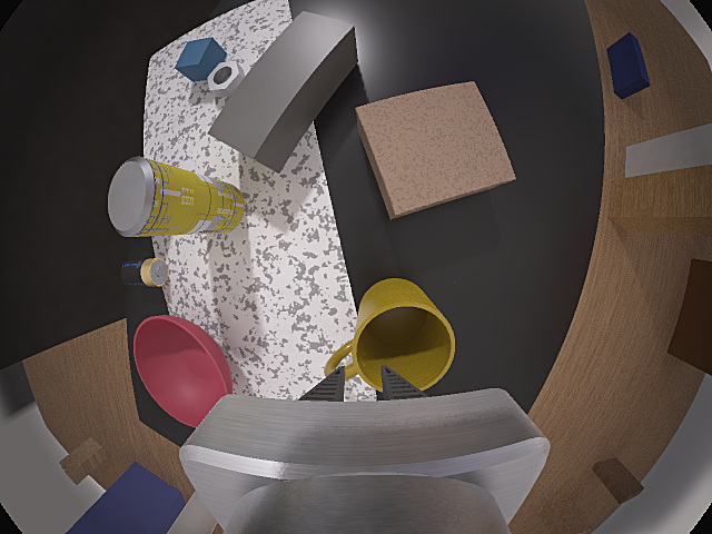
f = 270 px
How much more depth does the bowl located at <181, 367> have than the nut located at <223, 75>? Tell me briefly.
Roughly 5.1 cm.
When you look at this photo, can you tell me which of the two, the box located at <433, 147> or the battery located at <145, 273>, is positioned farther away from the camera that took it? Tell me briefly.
The battery, I'd say.
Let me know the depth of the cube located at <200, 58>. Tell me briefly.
The depth is 19.2 cm.
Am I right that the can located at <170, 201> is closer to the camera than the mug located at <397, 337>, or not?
yes
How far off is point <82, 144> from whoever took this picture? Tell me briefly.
Around 31.6 cm.
